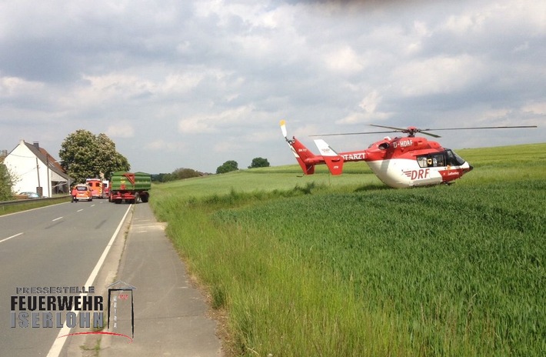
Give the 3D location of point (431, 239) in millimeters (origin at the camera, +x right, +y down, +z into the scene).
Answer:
(3146, 1217, 9031)

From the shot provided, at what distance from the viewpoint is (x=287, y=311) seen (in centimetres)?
473

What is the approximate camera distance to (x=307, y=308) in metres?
4.97

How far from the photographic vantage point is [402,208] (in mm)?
14008

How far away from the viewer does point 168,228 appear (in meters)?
16.3

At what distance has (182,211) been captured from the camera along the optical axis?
19250 mm

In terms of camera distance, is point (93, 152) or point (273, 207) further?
point (93, 152)

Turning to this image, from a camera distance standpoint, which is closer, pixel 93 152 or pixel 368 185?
pixel 368 185

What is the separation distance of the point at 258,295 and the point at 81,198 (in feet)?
154

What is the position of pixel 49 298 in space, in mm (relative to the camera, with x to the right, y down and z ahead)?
(-3521, 1897, 7148)

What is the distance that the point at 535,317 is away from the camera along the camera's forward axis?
446cm

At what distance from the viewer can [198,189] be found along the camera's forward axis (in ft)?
139

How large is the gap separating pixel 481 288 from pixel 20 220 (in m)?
23.1

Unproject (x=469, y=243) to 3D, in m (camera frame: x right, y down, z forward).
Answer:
(3.63, 1.20, 8.38)

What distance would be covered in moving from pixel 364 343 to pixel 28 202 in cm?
3923

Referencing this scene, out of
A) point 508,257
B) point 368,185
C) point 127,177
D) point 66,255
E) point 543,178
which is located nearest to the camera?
point 508,257

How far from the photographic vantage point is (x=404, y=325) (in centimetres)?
421

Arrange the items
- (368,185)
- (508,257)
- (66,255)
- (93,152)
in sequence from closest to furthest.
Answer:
(508,257) < (66,255) < (368,185) < (93,152)

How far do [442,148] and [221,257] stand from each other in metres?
19.7

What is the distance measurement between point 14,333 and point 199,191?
31317 millimetres

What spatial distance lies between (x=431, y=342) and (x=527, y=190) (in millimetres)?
14386

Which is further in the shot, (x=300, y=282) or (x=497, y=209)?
(x=497, y=209)

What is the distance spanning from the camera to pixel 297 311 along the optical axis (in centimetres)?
485
